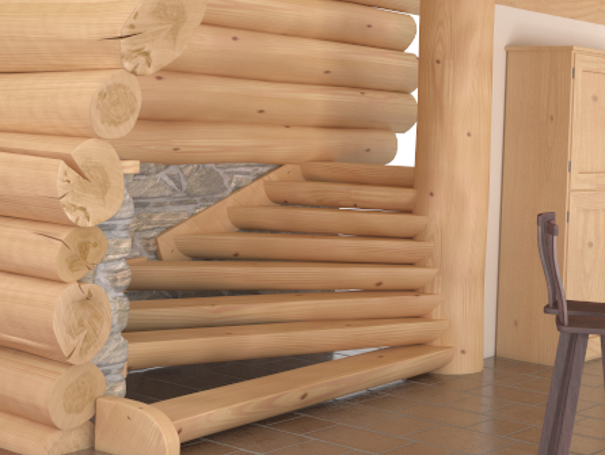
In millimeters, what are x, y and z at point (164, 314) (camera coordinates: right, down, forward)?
(-850, 532, 7618)

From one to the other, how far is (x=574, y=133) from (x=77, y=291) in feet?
13.9

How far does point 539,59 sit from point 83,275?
167 inches

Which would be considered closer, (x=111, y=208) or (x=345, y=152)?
(x=111, y=208)

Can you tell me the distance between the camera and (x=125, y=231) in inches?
261

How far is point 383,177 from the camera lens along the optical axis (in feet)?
29.7

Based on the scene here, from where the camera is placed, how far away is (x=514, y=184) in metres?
9.20

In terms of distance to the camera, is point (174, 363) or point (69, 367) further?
point (174, 363)

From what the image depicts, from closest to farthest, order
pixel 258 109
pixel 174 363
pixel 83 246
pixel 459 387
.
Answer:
pixel 83 246
pixel 174 363
pixel 459 387
pixel 258 109

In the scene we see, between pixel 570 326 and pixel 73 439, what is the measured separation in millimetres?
2645

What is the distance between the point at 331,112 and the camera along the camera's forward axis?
951 cm

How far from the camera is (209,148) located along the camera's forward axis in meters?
8.60

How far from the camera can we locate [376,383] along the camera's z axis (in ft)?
25.9

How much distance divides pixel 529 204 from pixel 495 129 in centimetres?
63

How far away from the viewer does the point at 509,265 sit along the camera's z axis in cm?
926

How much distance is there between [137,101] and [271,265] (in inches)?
93.9

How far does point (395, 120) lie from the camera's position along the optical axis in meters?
10.2

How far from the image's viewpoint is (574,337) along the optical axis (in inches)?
228

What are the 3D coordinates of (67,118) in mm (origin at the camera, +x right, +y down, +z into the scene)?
(-1211, -563, 6261)

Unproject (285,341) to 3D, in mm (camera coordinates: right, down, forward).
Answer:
(-102, 706, 7631)

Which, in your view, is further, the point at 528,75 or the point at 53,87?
the point at 528,75

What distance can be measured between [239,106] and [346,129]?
1.34 meters

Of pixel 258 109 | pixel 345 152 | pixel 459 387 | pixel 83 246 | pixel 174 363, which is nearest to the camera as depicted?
pixel 83 246
